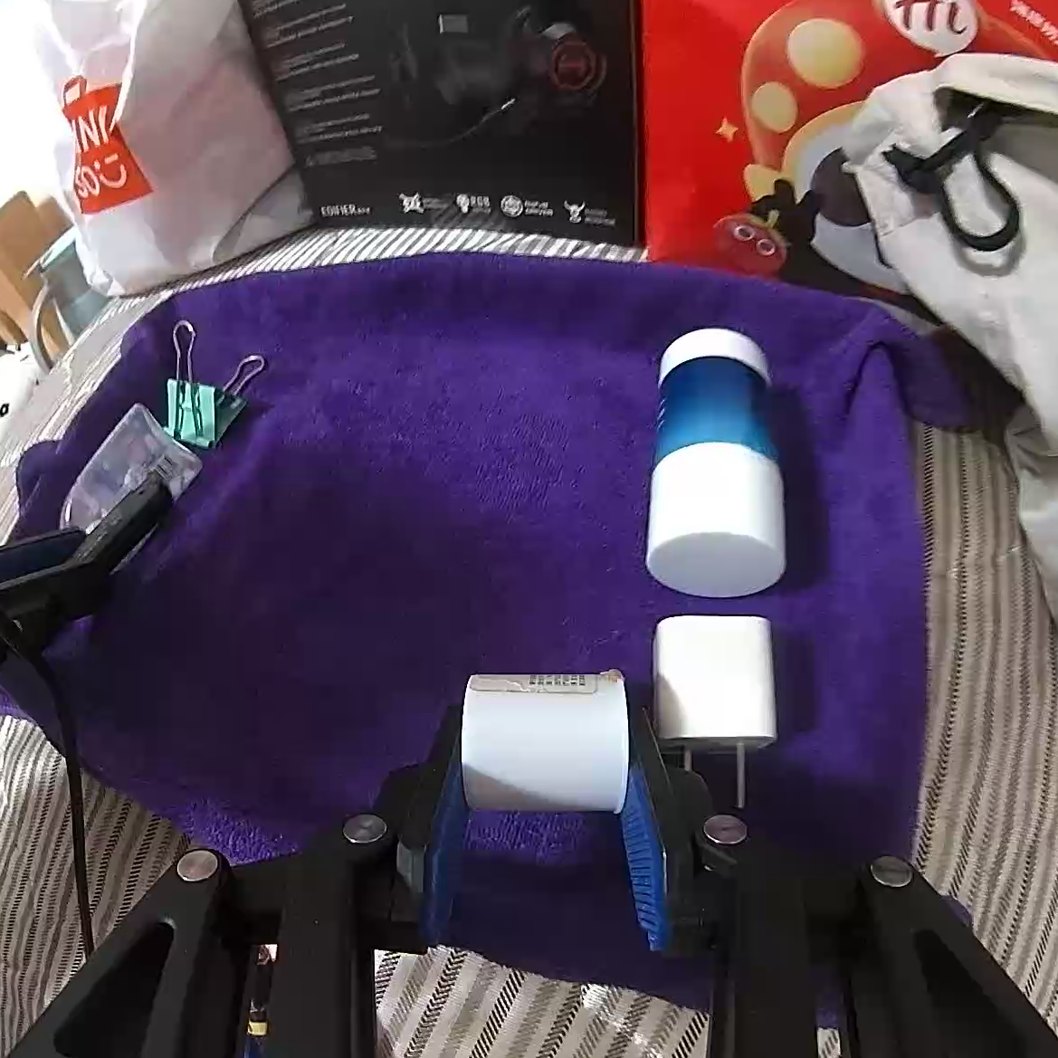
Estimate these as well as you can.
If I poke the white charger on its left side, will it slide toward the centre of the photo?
no
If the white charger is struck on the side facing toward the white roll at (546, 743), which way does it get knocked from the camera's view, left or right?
right
